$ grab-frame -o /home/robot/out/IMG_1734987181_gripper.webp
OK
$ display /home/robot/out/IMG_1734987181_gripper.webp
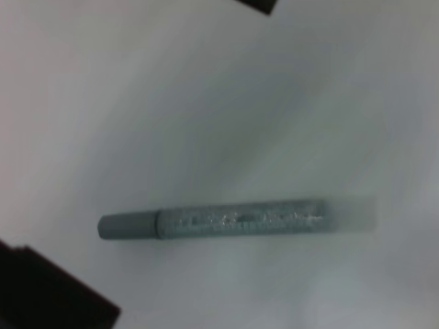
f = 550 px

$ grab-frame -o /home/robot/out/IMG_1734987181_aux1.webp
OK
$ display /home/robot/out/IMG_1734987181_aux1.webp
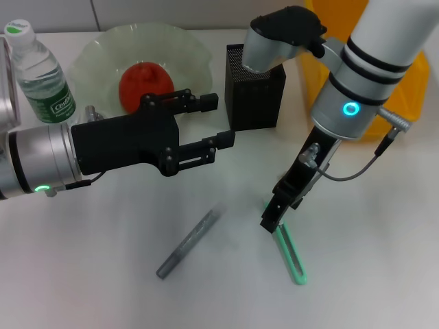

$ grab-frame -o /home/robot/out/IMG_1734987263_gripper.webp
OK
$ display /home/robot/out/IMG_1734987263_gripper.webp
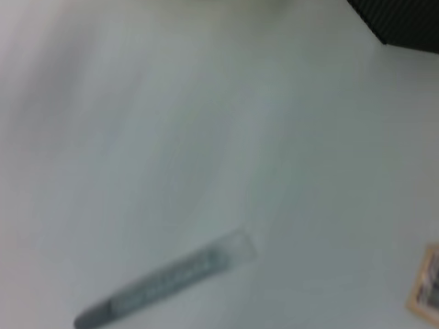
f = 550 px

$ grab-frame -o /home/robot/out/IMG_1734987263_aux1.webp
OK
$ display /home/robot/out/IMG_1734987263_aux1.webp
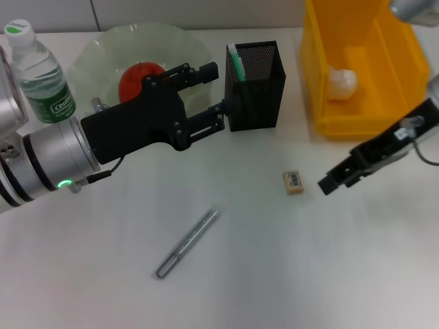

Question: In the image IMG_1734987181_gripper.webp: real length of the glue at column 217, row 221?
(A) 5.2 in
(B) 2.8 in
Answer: (A) 5.2 in

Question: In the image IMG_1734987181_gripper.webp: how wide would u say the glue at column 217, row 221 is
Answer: 0.5 in

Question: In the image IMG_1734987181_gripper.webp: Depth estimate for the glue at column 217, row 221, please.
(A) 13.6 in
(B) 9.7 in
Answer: (B) 9.7 in

